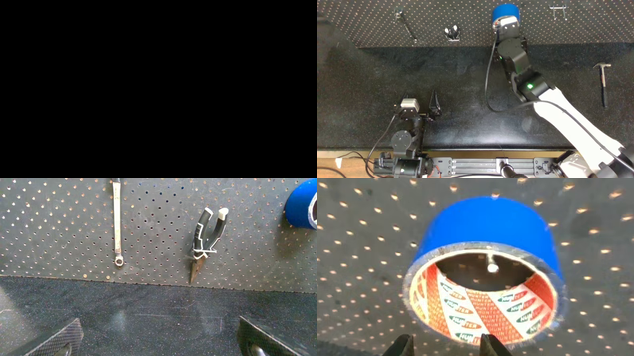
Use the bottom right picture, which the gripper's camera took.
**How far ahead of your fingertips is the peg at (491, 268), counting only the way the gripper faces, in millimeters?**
88 millimeters

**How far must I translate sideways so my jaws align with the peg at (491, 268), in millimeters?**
30 millimeters to the right

